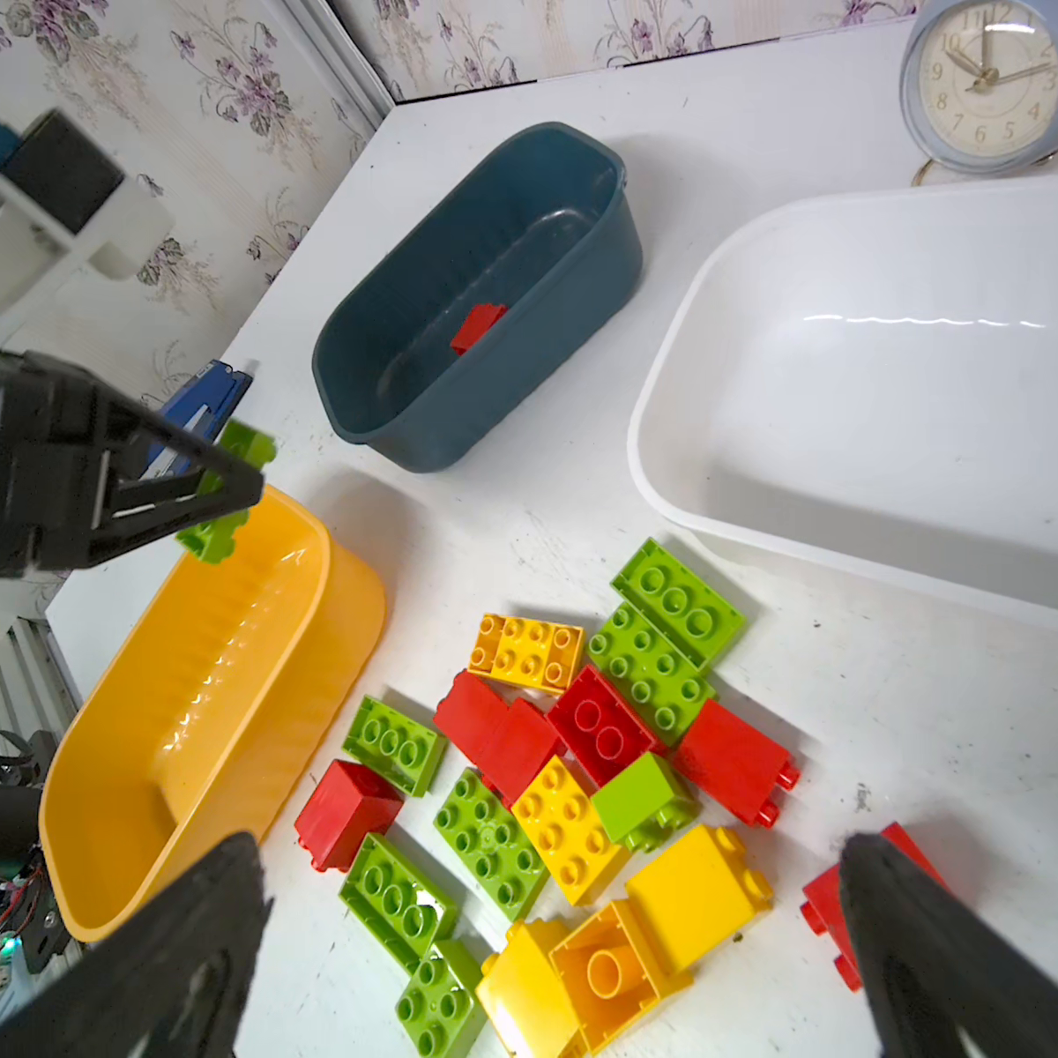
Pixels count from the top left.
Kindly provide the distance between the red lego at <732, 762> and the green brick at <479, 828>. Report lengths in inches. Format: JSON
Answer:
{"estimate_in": 5.1}
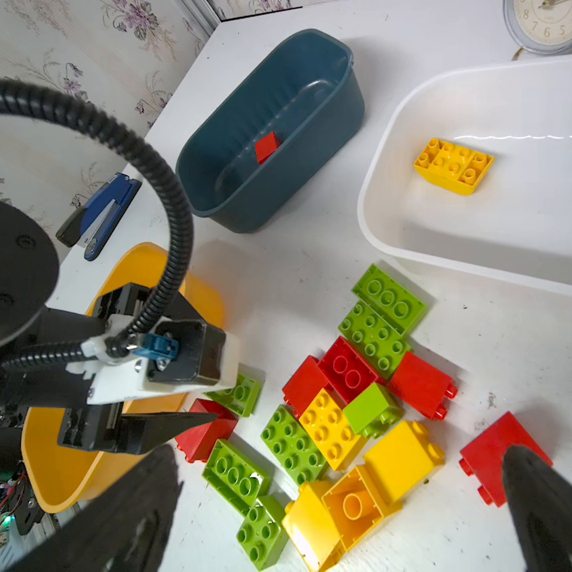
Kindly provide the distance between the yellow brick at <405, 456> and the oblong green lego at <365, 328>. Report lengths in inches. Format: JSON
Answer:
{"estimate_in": 3.9}
